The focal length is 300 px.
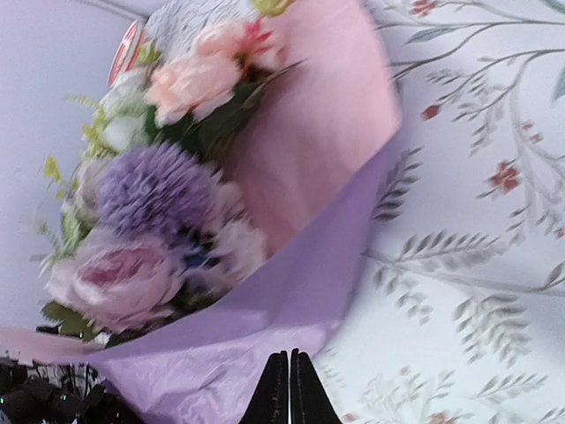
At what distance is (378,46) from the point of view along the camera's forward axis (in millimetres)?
147

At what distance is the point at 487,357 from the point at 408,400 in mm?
44

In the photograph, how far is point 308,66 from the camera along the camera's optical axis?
0.184 metres

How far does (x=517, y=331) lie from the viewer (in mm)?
90

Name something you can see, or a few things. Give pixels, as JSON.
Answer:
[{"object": "flowers", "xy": [169, 195]}]

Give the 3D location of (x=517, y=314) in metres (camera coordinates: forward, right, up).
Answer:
(0.091, 0.094, -0.042)

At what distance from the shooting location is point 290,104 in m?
0.192

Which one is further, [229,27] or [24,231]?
[24,231]

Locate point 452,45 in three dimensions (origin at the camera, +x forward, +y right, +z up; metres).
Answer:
(0.119, 0.085, 0.083)

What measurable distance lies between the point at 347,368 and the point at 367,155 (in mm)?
112

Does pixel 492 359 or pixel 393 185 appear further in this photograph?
pixel 393 185

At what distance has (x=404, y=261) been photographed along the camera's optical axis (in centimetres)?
13.0

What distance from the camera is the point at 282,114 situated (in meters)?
0.195

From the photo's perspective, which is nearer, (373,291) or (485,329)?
(485,329)

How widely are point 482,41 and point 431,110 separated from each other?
0.156 ft

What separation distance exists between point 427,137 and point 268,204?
0.346 feet

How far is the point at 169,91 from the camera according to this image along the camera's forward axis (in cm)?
18.8

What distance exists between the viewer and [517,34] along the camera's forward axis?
0.313 feet
